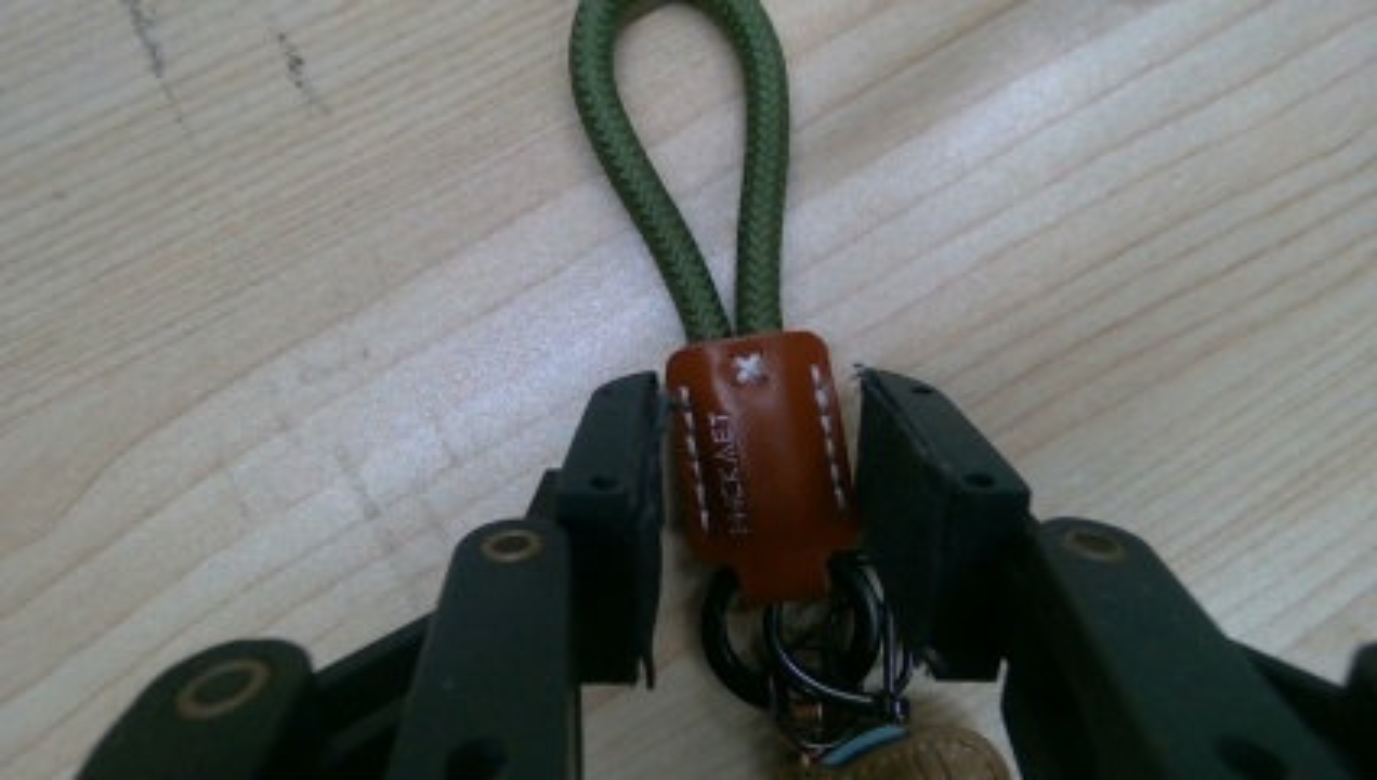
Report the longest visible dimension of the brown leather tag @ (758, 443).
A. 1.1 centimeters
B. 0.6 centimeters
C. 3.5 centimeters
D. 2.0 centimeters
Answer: C.
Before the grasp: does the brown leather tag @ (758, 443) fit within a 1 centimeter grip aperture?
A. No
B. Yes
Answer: A.
